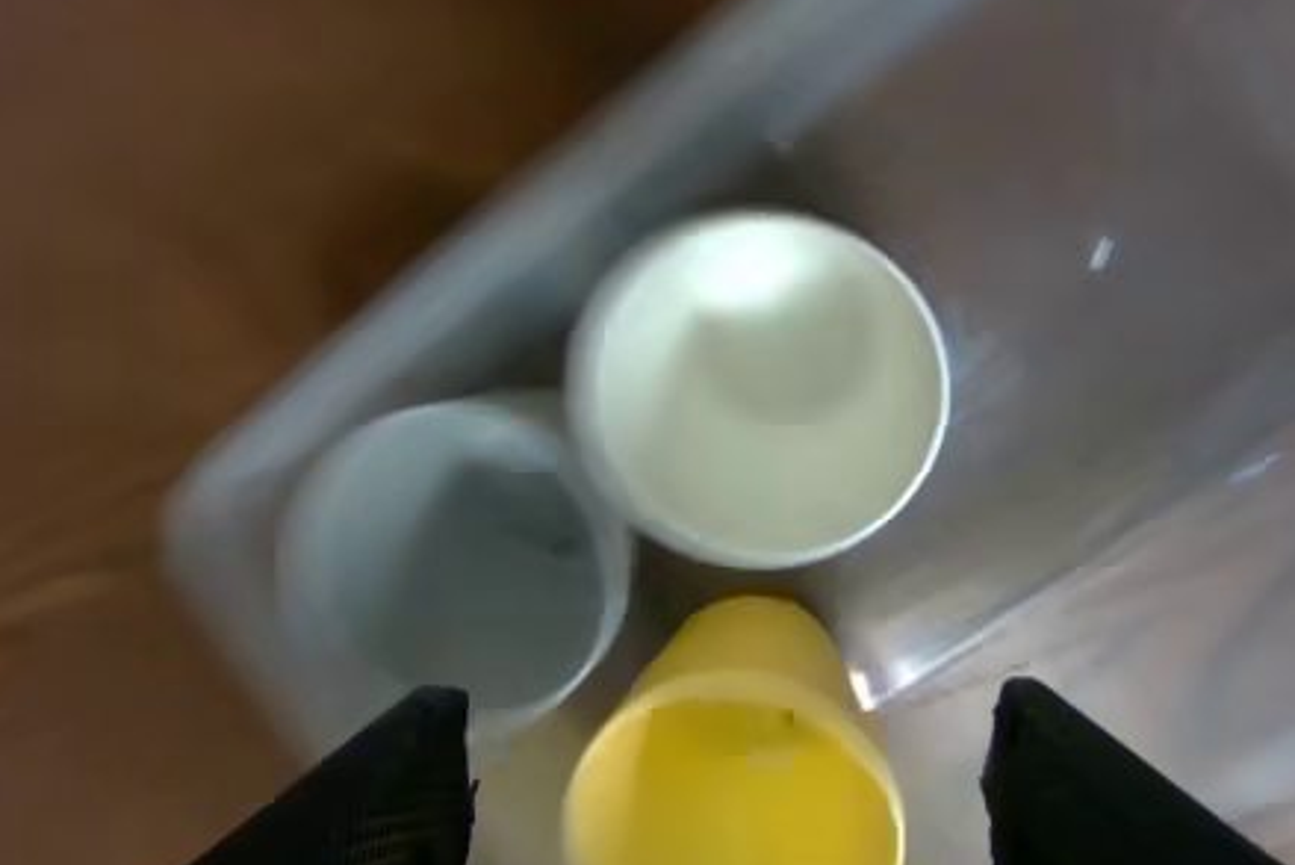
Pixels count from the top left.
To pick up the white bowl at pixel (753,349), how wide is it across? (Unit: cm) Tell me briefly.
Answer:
Close to 7.7 cm.
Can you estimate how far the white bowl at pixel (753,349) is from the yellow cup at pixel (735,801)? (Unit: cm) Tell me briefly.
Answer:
About 12.1 cm, straight-line.
